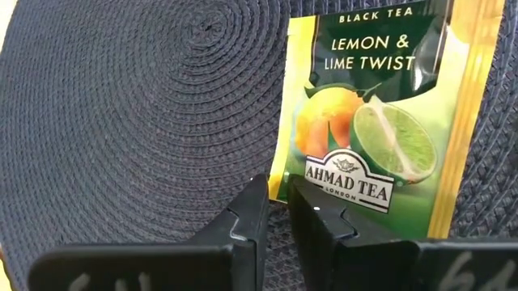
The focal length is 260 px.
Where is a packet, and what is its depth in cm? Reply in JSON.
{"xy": [389, 64], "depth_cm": 7.5}
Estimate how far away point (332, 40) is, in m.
0.088
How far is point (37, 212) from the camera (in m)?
0.156
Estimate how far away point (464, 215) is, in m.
0.084
